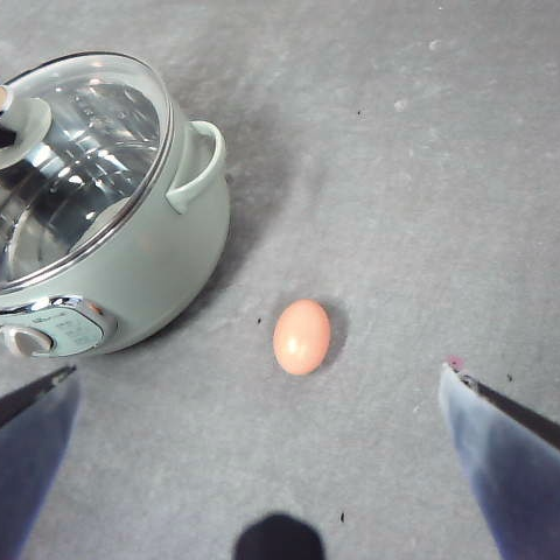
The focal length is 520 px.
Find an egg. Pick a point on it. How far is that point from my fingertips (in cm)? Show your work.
Where the fingertips would meet: pixel (272, 379), depth ≈ 13.4 cm
Egg: pixel (303, 327), depth ≈ 38.6 cm
Ahead = object depth − fingertip depth = 38.6 − 13.4 = 25.2 cm
Right of the fingertips ≈ 2.3 cm
Down from the fingertips ≈ 1.0 cm
Total distance = √(ahead² + right² + down²) = √(25.2² + 2.3² + 1.0²) = 25.3 cm
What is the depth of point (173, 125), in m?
0.391
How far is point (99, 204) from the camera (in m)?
0.522
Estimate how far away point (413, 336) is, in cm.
39.3
